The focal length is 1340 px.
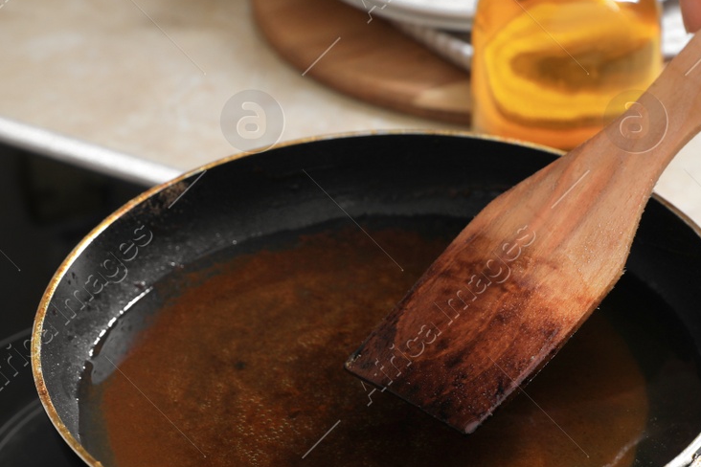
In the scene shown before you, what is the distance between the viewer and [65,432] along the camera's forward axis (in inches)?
19.8

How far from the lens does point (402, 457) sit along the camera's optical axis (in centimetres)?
56

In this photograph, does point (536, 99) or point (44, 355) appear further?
point (536, 99)

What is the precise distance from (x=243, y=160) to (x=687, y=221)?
23 centimetres

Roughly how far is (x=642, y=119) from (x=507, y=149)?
0.09 m

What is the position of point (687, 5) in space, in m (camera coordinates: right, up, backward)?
(0.18, 0.13, -0.73)

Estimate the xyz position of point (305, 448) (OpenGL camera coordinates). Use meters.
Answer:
(-0.02, -0.09, -0.57)

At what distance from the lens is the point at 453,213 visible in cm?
71

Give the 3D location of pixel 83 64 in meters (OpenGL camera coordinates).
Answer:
(-0.18, 0.12, -0.95)

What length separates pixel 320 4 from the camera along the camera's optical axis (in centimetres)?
97

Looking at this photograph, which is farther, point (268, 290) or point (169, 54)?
point (169, 54)

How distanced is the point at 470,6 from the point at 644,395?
0.37 metres

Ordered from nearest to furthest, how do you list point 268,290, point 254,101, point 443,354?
1. point 443,354
2. point 268,290
3. point 254,101

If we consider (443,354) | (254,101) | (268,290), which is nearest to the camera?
(443,354)

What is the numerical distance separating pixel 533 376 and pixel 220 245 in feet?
0.62

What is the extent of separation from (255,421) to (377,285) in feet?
0.39

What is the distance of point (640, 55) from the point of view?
2.53 ft

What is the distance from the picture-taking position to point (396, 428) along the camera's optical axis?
1.90 feet

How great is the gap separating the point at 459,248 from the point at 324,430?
0.11m

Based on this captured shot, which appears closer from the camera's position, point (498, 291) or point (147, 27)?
point (498, 291)

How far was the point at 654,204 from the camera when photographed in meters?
0.63

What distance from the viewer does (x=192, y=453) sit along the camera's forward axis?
57cm

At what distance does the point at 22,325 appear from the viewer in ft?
2.36
